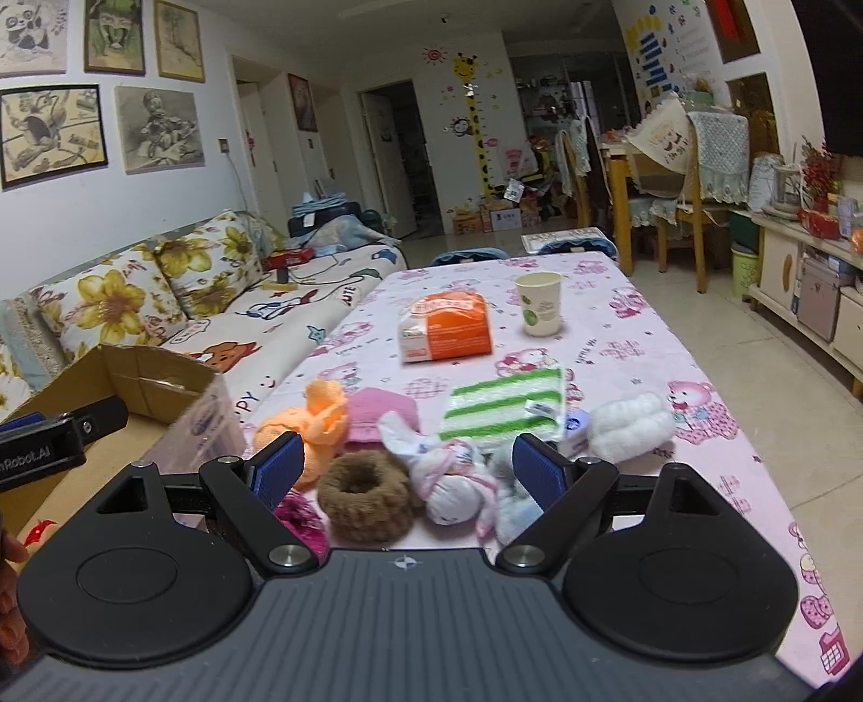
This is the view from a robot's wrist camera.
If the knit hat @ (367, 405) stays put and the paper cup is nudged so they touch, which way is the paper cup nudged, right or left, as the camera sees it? Left
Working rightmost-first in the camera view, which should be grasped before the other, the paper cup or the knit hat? The paper cup
